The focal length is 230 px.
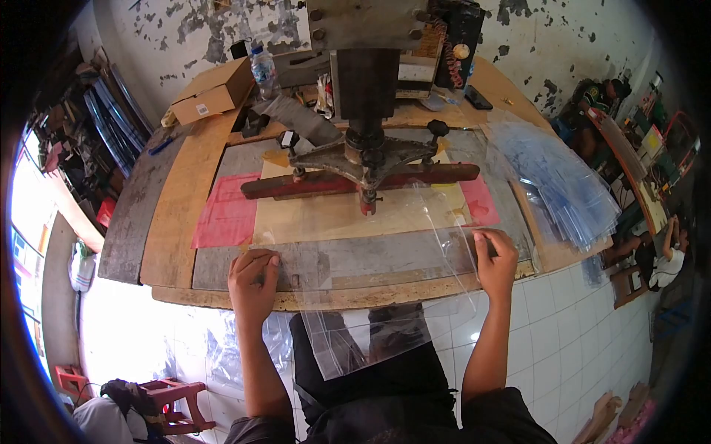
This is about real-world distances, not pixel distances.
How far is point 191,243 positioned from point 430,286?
50.5 centimetres

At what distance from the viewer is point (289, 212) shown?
44.0cm

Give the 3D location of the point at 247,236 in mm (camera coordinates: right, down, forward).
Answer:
(-227, 32, 415)

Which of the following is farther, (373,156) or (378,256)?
(378,256)

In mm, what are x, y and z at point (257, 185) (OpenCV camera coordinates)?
(-198, -67, 400)

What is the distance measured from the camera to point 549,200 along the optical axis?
17.37 inches

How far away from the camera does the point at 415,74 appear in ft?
1.51

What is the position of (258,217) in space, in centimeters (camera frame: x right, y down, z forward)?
(-21.3, -0.5, 43.5)

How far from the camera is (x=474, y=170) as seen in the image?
17.02 inches

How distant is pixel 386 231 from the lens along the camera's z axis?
42.5 cm

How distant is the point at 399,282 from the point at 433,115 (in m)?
0.50

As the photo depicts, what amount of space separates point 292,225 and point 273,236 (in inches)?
1.68

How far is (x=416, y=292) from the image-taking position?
0.38 m

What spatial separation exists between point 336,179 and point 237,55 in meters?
0.98

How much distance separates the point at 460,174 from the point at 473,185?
0.08 metres

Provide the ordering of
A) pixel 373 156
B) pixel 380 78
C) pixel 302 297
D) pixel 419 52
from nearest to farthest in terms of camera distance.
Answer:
pixel 380 78
pixel 373 156
pixel 302 297
pixel 419 52

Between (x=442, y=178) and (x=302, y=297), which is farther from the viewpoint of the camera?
(x=442, y=178)

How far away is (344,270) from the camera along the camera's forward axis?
38.9cm

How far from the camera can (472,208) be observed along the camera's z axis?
17.75 inches

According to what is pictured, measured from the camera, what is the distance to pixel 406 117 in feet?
1.96

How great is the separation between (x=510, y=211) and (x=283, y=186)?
1.620 feet

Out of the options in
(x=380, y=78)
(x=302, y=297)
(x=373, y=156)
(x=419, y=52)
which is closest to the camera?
(x=380, y=78)
